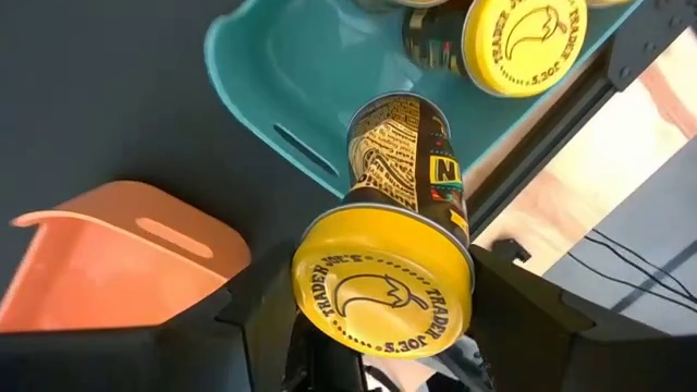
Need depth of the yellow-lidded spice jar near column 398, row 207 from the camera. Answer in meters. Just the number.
0.090

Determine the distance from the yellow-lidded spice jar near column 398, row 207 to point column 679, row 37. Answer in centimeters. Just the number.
31.4

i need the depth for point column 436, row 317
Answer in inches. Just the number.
3.5

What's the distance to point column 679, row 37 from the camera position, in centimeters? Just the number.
26.1

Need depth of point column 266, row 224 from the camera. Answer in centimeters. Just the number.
28.7

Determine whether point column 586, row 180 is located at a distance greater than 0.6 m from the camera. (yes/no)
No.

